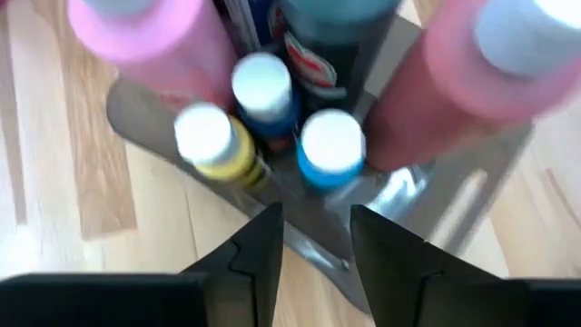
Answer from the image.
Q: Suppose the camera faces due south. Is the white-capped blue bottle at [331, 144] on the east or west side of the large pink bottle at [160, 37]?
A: West
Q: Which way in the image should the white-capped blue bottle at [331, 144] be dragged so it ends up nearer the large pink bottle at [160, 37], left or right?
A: Left
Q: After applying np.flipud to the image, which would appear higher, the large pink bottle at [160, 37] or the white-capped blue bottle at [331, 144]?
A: The white-capped blue bottle
